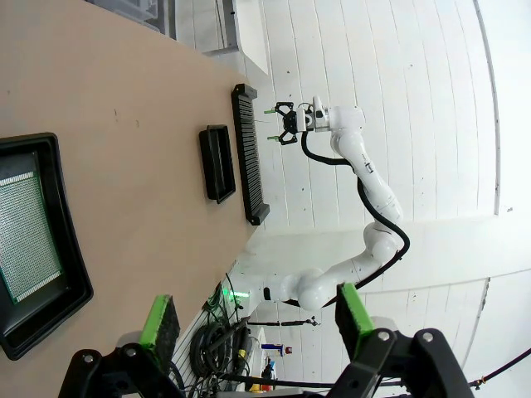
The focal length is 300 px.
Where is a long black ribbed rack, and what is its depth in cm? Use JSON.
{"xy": [244, 93], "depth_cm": 94.2}
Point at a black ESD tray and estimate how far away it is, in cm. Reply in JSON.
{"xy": [28, 319], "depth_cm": 21.9}
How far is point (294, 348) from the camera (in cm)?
242.3
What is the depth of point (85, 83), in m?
0.328
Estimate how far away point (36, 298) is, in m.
0.240
